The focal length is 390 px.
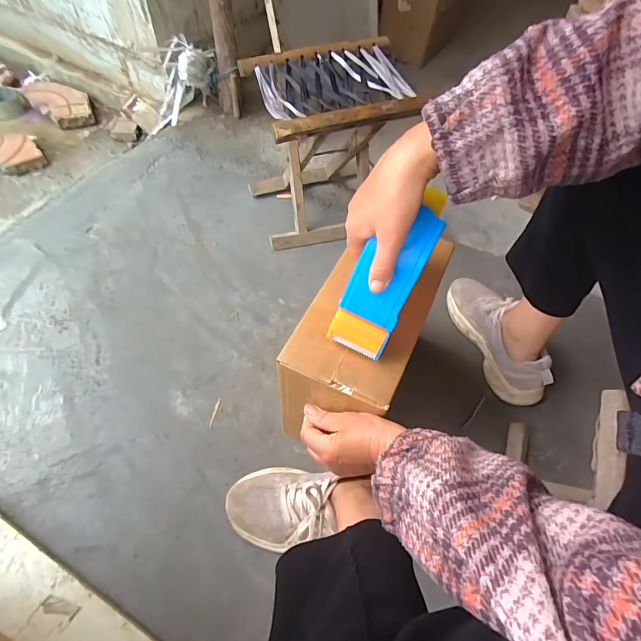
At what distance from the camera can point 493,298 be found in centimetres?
69.4

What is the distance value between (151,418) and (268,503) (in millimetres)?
233

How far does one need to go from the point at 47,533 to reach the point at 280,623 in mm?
391

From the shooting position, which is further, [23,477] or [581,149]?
[23,477]

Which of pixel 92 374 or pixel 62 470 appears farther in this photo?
pixel 92 374

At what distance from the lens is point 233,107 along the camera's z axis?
974 mm

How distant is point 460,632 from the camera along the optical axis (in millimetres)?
225

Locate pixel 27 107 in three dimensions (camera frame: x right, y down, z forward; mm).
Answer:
(-776, -565, 1034)

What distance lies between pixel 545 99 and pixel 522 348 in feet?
1.378

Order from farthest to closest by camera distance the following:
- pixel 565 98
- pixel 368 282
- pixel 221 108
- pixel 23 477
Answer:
pixel 221 108
pixel 23 477
pixel 368 282
pixel 565 98

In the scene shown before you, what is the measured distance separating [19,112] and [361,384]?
1.210 metres

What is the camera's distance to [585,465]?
1.990 feet

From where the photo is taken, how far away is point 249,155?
941 millimetres

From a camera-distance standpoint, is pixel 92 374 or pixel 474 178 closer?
pixel 474 178

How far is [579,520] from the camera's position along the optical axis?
0.790 ft

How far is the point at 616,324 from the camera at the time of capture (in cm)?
52.3

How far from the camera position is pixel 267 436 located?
60.8 cm

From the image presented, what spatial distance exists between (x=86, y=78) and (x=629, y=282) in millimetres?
1327

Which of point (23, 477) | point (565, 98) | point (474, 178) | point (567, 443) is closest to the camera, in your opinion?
point (565, 98)

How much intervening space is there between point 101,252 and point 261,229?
1.033 ft

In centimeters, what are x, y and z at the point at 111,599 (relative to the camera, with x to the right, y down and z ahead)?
(-25.3, 33.8, 47.2)

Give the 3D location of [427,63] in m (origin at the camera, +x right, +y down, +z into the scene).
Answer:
(0.341, -0.820, 1.246)

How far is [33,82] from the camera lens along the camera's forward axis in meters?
1.078
